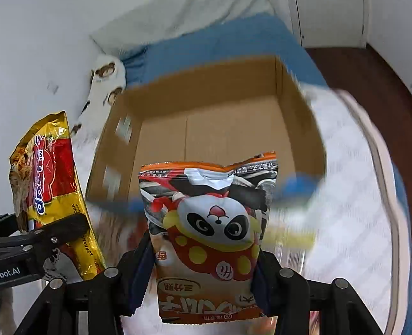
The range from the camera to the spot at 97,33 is 120.2cm.
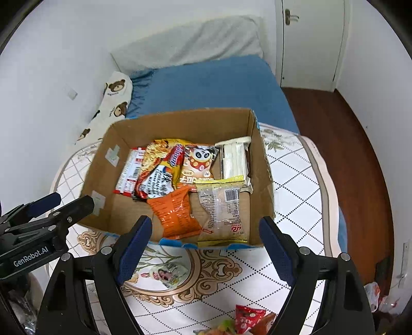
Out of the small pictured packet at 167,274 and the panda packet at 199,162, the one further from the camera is the panda packet.
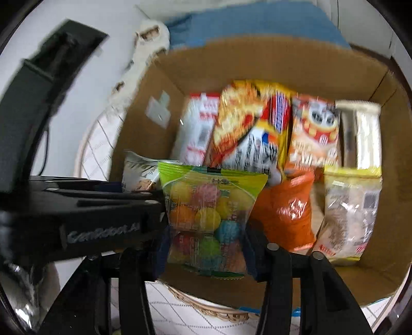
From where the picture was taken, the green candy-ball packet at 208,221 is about 9.3cm away.
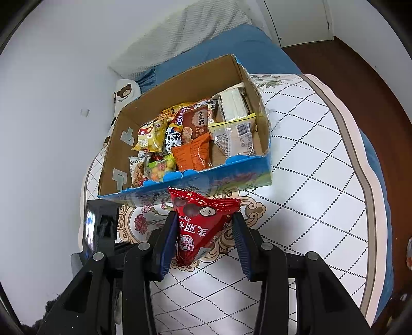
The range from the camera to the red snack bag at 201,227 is 11.0cm.
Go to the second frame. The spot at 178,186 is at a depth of 32.2cm.
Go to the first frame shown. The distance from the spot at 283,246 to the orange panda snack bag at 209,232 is 21.7cm.
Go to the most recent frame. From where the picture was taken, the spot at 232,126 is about 26.6cm away.
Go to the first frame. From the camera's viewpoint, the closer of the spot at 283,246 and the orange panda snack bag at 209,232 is the orange panda snack bag at 209,232.
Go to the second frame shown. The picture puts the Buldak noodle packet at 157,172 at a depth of 31.8cm.
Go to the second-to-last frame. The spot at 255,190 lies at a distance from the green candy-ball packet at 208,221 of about 3.4cm.
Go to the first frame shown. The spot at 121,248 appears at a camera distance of 31.1cm.
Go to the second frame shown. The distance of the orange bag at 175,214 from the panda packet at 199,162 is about 11.8cm.
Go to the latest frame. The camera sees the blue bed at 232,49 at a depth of 80.8cm.
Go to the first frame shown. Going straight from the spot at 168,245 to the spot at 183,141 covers 30.7cm.
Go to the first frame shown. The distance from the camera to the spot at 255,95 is 37.6cm.
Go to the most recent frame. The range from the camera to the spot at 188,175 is 18.9cm.
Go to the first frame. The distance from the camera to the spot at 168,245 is 9.4cm.
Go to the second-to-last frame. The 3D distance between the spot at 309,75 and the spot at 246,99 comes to 9.4cm.
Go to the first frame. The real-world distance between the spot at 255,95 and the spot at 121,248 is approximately 39.9cm.
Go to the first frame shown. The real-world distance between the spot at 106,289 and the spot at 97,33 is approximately 190.4cm.
